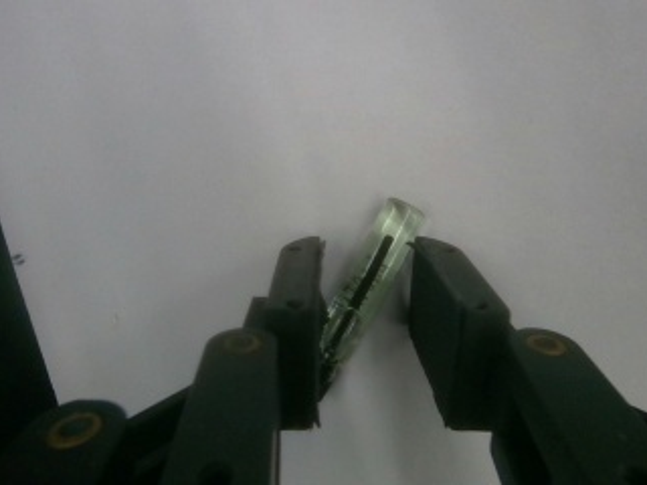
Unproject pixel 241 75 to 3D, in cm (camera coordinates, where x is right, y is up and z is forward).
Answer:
(-2.1, 4.3, 11.3)

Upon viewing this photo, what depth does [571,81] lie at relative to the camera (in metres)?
0.109

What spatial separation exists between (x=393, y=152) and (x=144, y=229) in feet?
0.221

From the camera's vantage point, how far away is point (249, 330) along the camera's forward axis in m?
0.070

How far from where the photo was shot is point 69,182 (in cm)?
11.6

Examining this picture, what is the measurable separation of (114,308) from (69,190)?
3.3cm

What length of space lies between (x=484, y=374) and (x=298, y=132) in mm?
72

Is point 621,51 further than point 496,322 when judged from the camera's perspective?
Yes

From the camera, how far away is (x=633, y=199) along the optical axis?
4.29 inches

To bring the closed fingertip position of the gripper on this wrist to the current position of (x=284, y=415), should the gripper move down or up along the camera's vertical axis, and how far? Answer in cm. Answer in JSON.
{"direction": "down", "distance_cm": 2.3}

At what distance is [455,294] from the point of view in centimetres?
7.3

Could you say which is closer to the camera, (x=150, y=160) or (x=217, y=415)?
(x=217, y=415)

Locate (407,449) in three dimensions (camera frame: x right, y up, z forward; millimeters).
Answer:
(22, -54, 114)

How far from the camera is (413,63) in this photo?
0.110 meters

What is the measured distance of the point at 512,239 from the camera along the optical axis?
11.1 centimetres

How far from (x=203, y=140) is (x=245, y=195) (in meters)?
0.018

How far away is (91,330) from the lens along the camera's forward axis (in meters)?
0.117

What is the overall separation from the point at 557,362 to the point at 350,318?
55 millimetres

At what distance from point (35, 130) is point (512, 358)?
125 millimetres

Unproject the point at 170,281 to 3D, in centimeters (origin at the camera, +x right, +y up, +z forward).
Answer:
(-4.0, -1.0, 11.5)

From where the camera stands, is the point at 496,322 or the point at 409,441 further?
the point at 409,441

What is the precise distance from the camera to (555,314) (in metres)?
0.111

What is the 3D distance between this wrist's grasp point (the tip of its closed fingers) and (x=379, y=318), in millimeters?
14

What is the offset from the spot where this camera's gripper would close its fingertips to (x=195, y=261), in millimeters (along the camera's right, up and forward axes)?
(-43, 2, 2)

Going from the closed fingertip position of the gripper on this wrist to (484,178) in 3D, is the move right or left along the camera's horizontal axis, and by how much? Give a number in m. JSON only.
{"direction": "right", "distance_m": 0.031}
